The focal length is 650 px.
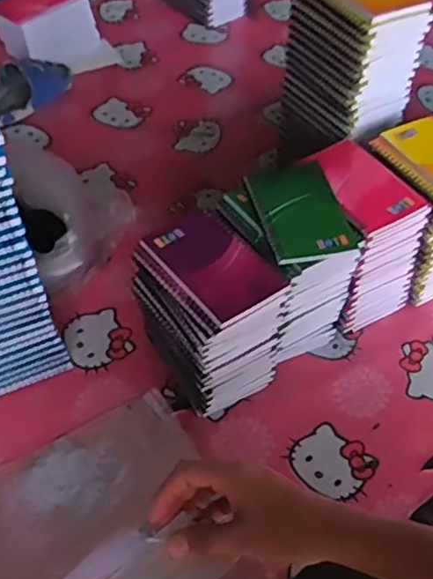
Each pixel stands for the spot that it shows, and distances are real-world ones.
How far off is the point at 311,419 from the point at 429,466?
5.20 inches

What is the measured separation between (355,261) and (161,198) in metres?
0.362

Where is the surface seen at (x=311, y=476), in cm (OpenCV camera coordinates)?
(9.7, 19.0, 63.5)

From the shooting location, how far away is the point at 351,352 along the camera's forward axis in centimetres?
74.3

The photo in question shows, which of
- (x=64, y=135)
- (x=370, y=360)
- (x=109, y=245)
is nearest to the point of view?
(x=370, y=360)

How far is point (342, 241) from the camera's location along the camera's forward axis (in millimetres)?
619

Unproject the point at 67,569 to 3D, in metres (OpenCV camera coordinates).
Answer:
(-0.133, 0.254, 0.580)

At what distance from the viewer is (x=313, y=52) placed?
0.757 meters

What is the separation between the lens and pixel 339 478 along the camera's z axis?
633mm

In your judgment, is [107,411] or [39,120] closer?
[107,411]

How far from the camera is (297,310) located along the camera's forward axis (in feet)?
2.128

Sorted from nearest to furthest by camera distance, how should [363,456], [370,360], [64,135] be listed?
[363,456]
[370,360]
[64,135]

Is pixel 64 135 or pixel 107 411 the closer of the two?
pixel 107 411

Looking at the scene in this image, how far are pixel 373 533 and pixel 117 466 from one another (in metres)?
0.295

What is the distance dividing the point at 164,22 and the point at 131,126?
0.325 metres

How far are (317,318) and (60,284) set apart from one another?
292mm

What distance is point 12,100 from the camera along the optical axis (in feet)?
3.421

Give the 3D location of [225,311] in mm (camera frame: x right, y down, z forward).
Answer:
(10, 21, 579)

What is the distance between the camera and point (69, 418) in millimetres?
683

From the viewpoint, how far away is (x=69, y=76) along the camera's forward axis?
3.617 ft

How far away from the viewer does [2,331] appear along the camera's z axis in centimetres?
65.5

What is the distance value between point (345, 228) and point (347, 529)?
30.8cm
